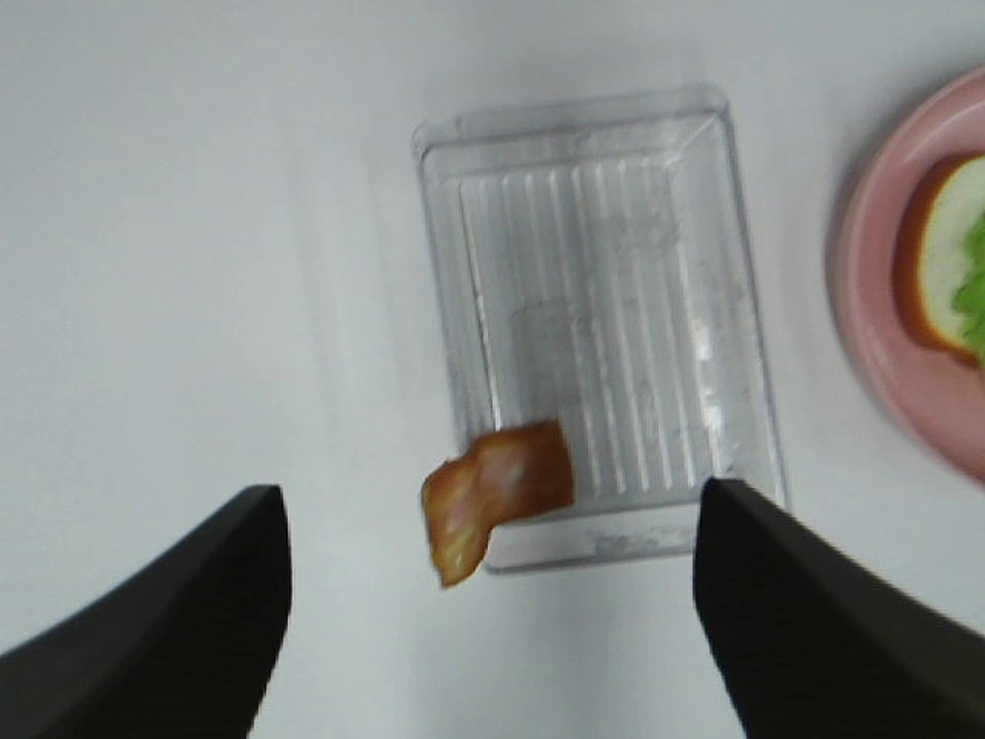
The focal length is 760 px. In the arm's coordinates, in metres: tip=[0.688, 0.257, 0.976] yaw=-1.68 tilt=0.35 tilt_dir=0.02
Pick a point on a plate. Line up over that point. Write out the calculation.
Plate: pixel (928, 391)
Going straight down, the gripper lands at: (501, 392)
Gap right in the image ≈ 0.199 m
Gap up in the image ≈ 0.004 m
Image right, in the arm's axes = (cos(yaw), sin(yaw)) = (cos(-1.68), sin(-1.68)) = (-0.109, -0.994)
Image up, in the arm's axes = (-sin(yaw), cos(yaw)) = (0.994, -0.109)
Move = gap right × image right + gap up × image up = 0.199 × (-0.109, -0.994) + 0.004 × (0.994, -0.109) = (-0.018, -0.198) m
Goal = tip + move = (0.688, 0.257) + (-0.018, -0.198) = (0.670, 0.059) m
Length of the move = √((-0.018)² + (-0.198)²) = 0.199 m
Lined up already (within 0.02 m)? 0.199 ≥ 0.02, so no
